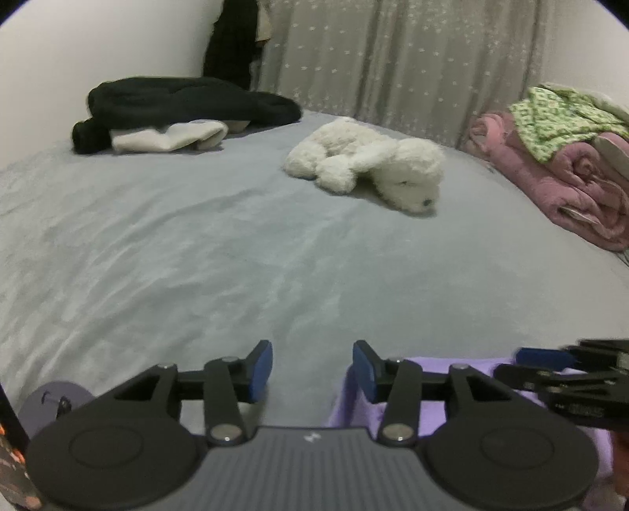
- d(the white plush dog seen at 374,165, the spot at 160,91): 49.4 cm
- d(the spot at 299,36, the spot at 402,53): 76.8 cm
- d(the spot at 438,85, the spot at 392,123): 49.2 cm
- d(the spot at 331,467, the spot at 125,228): 32.0 cm
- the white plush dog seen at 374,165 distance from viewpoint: 41.1 cm
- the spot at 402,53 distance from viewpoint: 159.2 cm
